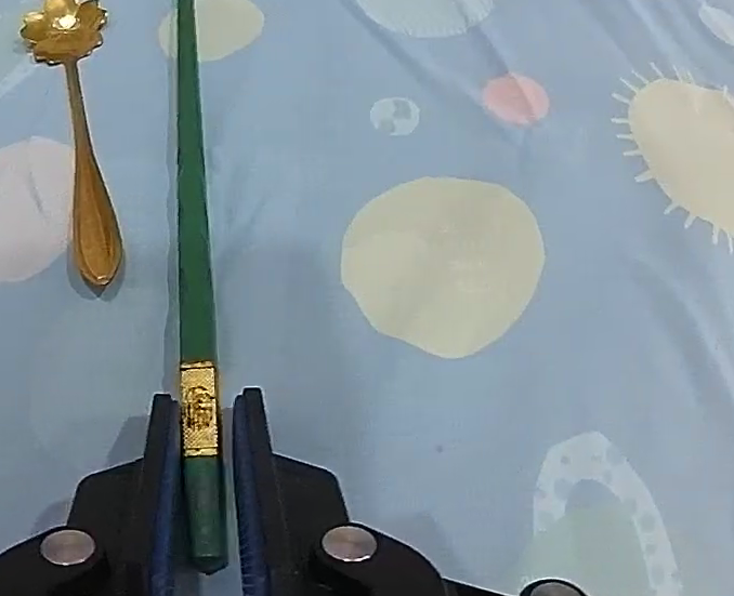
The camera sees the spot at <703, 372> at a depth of 14 cm.
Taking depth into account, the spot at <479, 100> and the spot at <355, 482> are 11 cm apart.
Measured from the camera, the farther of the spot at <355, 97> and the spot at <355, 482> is the spot at <355, 97>.
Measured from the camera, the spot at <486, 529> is 12 cm away.
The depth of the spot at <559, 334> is 14 cm.
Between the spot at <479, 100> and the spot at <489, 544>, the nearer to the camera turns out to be the spot at <489, 544>.
